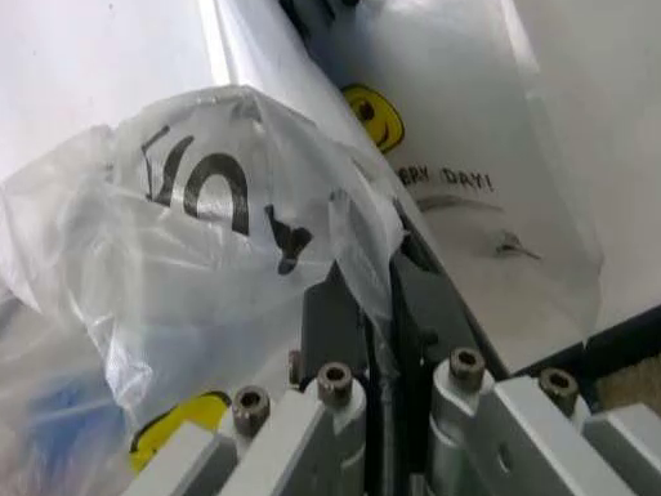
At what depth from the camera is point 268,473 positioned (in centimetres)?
6.7

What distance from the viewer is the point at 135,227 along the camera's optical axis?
0.146 meters

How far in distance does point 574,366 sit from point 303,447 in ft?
1.646

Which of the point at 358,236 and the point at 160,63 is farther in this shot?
the point at 160,63

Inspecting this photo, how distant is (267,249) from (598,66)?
0.311 m

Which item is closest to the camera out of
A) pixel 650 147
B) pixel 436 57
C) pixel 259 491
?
pixel 259 491

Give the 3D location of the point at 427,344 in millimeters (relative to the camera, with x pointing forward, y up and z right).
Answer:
(101, -18, 23)

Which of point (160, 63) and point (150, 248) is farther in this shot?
point (160, 63)

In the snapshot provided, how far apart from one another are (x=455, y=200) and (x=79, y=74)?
14.27 inches

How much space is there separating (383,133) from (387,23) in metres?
0.067

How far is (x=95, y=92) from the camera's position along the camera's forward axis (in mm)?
403

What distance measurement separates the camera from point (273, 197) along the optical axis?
5.56 inches

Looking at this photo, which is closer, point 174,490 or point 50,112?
point 174,490

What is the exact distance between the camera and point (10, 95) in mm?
417

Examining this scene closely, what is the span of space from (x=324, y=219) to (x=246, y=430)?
64 mm

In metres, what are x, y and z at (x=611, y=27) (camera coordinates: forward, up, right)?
(0.314, 0.123, 0.208)

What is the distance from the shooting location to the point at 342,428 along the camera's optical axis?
87mm

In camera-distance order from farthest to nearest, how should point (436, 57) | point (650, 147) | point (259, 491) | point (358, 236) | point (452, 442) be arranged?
point (650, 147) → point (436, 57) → point (358, 236) → point (452, 442) → point (259, 491)

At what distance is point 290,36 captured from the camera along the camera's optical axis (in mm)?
267

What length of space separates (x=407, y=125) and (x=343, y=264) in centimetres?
21.6

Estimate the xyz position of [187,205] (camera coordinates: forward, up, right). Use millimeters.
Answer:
(147, 11, -51)

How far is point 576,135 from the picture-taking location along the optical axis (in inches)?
14.03

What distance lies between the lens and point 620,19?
314 millimetres
